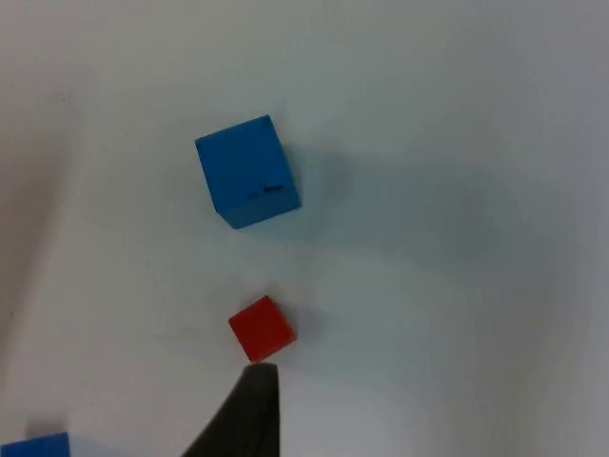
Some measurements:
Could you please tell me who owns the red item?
Sorry, the photo can't show that.
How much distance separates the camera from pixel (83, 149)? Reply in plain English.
About 42.8 cm from the camera.
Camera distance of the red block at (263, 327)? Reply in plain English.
Its depth is about 35.3 cm.
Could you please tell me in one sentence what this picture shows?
The picture shows a blue cube and a smaller red cube on a pale surface, with part of another blue object at the lower left and a dark gripper part at the bottom edge.
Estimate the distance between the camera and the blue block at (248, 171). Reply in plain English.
Its depth is about 35.3 cm.
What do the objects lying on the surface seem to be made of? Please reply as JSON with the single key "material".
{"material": "plastic or painted wood"}
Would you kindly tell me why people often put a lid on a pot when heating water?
A lid keeps heat and steam in, so the water boils sooner.
